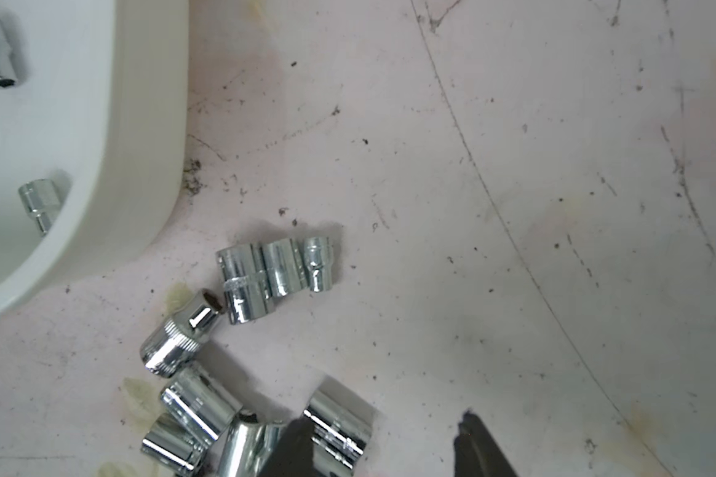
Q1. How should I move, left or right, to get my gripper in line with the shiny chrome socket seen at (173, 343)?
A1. left

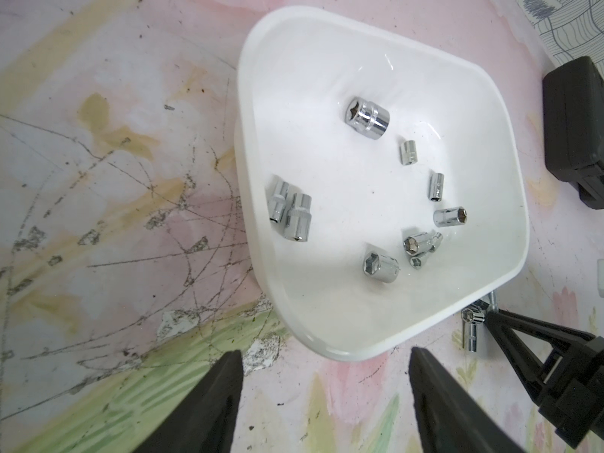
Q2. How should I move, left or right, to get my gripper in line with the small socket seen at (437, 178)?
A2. right

